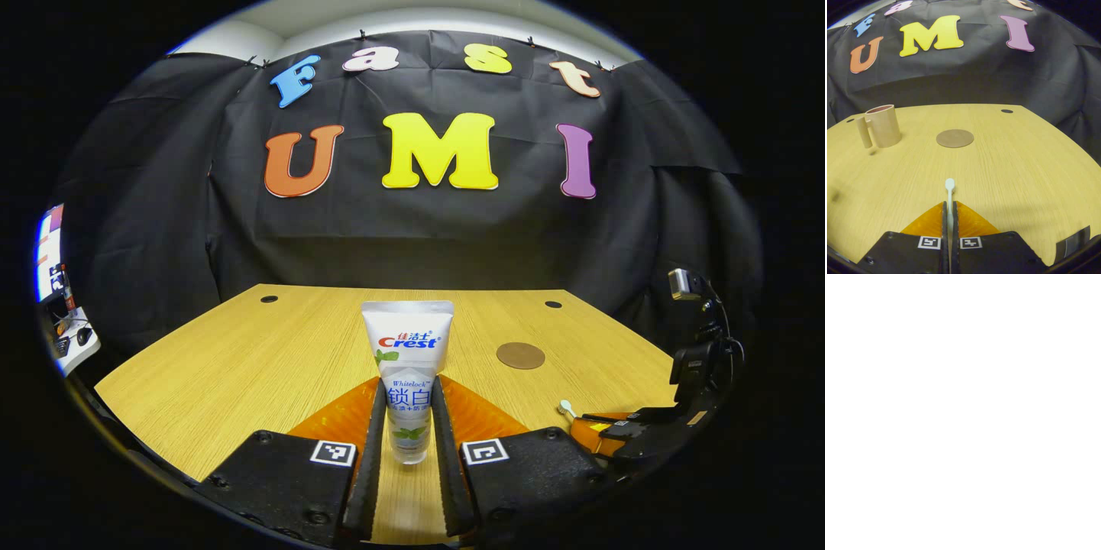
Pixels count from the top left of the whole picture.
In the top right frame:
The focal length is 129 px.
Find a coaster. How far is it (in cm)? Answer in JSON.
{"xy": [955, 138], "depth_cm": 31.0}
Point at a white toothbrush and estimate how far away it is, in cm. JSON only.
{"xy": [949, 191], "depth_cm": 16.1}
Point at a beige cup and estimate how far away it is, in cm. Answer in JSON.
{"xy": [882, 125], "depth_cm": 25.9}
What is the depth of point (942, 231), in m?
0.080
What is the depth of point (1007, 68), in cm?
48.6
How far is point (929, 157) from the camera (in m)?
0.247
